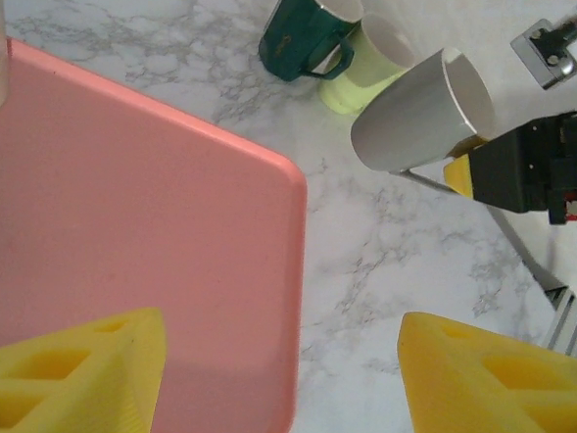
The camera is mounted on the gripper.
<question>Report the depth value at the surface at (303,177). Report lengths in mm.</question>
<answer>Roughly 401 millimetres.</answer>
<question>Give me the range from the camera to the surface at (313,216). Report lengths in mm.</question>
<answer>Roughly 406 millimetres.</answer>
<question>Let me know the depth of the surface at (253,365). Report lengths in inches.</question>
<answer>Roughly 11.9 inches.</answer>
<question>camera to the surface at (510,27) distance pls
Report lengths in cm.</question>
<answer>Roughly 56.5 centimetres.</answer>
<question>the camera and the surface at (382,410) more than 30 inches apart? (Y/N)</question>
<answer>N.</answer>
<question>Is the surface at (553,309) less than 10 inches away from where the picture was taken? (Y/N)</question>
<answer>N.</answer>
